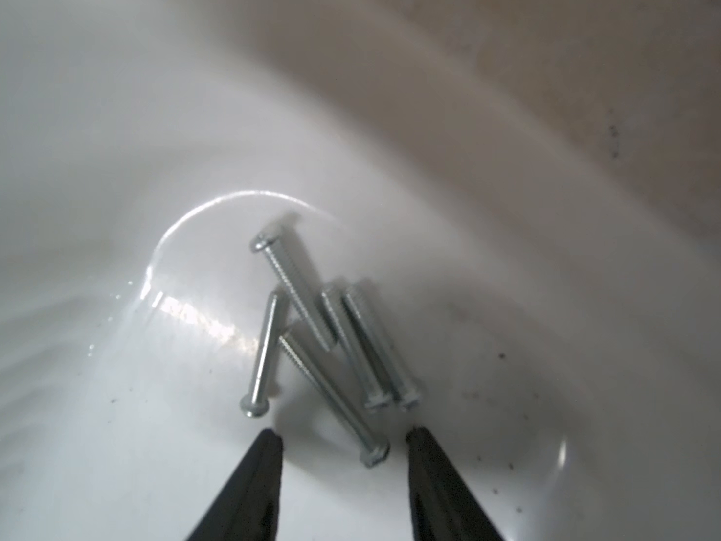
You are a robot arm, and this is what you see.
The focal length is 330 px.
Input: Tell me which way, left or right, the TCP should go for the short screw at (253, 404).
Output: Left
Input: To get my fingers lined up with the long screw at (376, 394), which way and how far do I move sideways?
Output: Right 14 millimeters
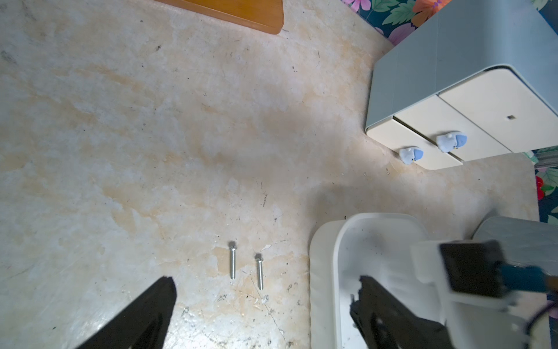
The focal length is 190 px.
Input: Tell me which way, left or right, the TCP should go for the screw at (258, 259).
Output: Left
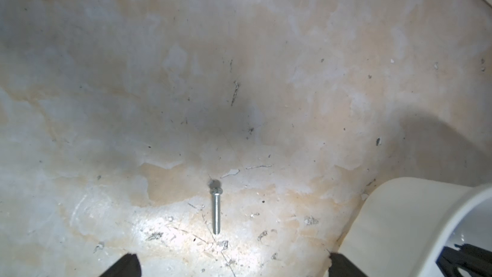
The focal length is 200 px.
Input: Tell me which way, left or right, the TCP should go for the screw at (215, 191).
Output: Left
